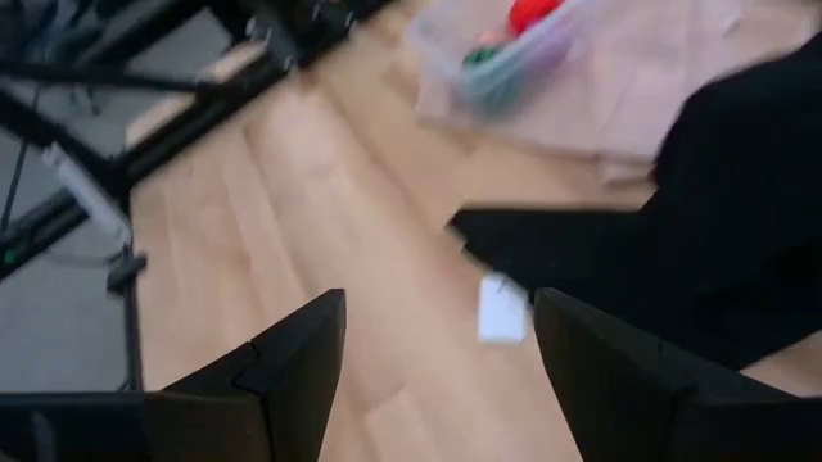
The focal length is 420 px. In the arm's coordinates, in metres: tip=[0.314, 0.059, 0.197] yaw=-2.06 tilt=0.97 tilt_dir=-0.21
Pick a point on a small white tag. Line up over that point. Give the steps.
Small white tag: pixel (504, 297)
Spot straight below the gripper: (544, 420)
Error right in the picture ≈ -0.017 m
Error up in the picture ≈ 0.093 m
Picture right, in the arm's axes = (cos(yaw), sin(yaw)) = (cos(-2.06), sin(-2.06)) = (-0.470, -0.883)
Picture up, in the arm's axes = (-sin(yaw), cos(yaw)) = (0.883, -0.470)
Move = error right × picture right + error up × picture up = -0.017 × (-0.470, -0.883) + 0.093 × (0.883, -0.470) = (0.090, -0.029) m
Target = tip + move = (0.314, 0.059) + (0.090, -0.029) = (0.404, 0.030) m
Distance to move = √(0.090² + (-0.029)²) = 0.095 m
Already lined up (within 0.02 m)? 0.095 ≥ 0.02, so no
